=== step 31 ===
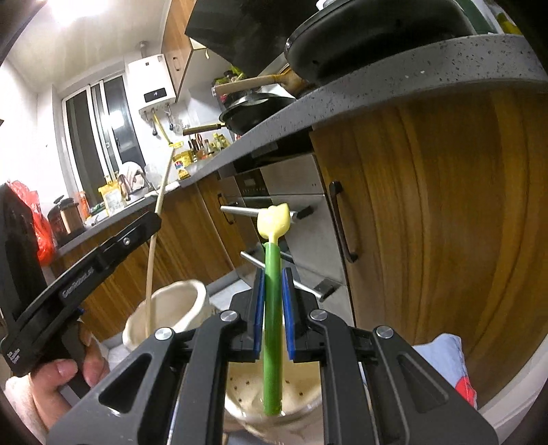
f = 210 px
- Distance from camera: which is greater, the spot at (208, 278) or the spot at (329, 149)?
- The spot at (208, 278) is the more distant one.
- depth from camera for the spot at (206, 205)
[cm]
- The camera is 127cm from the spot at (206, 205).
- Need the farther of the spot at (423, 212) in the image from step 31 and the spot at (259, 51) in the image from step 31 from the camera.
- My answer is the spot at (259, 51) in the image from step 31.
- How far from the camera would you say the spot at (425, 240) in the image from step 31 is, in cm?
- Depth: 23cm.
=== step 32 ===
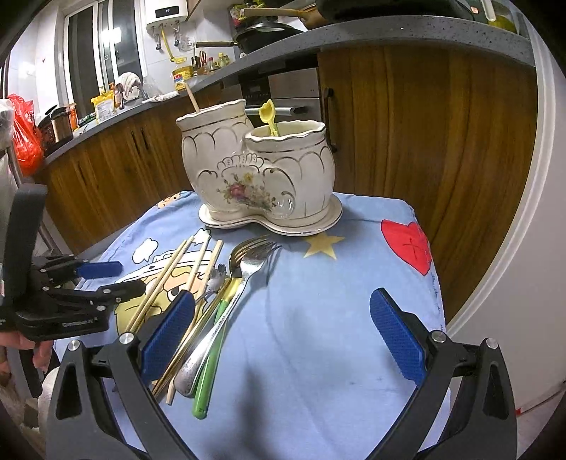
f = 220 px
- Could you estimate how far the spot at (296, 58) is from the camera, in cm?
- Around 43cm.
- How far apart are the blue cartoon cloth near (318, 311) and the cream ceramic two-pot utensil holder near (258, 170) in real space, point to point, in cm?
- ~14cm
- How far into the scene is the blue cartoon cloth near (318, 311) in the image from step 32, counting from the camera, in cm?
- The depth is 17cm.
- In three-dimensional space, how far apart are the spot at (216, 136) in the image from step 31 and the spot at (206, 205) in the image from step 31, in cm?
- 57cm
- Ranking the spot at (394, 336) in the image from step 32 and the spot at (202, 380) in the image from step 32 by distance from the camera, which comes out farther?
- The spot at (202, 380) in the image from step 32, I'd say.
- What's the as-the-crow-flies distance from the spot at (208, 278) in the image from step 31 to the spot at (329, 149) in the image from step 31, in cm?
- It's about 127cm.
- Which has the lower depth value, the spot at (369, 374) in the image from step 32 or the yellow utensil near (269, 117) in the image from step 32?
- The spot at (369, 374) in the image from step 32 is closer.
